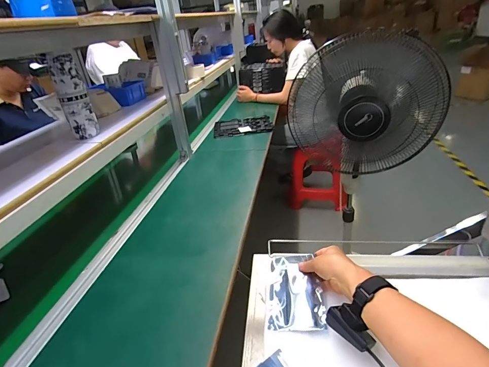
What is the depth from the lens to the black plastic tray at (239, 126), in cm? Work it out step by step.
Edge pixels: (213, 130), (272, 123)
Physical size across the view ≈ 28.6 cm
Size in pixels = √((272 - 213)² + (130 - 123)²) = 59 px
Focal length ≈ 300 px
Depth = focal length · physical size / size in pixels = 300 · 28.6 / 59 = 145.4 cm
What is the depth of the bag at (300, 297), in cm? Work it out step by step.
Edge pixels: (296, 254), (296, 331)
Physical size across the view ≈ 13.9 cm
Size in pixels = 331 - 254 = 77 px
Depth = focal length · physical size / size in pixels = 300 · 13.9 / 77 = 54.2 cm
